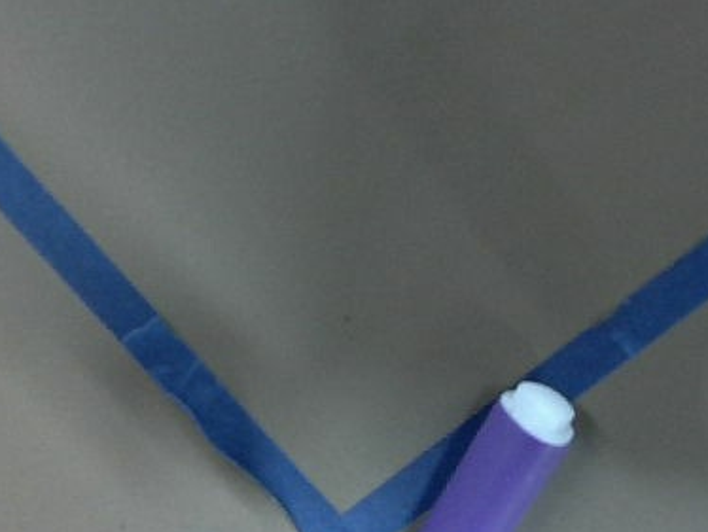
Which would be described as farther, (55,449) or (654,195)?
(55,449)

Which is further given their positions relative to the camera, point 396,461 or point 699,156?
point 396,461

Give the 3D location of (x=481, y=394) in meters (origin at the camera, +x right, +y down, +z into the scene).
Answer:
(0.025, 0.025, 0.170)

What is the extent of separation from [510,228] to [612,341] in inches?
1.16

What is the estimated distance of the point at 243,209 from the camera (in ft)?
0.556

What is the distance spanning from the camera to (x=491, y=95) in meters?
0.158

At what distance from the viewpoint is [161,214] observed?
17.2 cm

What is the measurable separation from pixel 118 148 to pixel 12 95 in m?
0.022

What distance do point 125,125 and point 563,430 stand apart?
0.326 feet

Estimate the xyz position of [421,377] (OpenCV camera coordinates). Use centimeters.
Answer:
(1.3, 2.2, 17.1)

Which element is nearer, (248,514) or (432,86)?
(432,86)

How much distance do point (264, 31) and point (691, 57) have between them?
3.05 inches

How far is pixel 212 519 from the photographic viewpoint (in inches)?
7.22

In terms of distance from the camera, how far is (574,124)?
6.18 inches

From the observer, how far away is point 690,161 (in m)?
0.155

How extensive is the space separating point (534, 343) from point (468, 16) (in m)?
0.062

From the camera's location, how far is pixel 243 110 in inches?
6.52

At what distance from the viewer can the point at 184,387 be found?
0.586 ft

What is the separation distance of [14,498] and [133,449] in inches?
1.10

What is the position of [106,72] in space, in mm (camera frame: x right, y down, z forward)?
(-45, -36, 168)

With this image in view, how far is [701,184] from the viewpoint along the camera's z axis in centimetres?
15.6
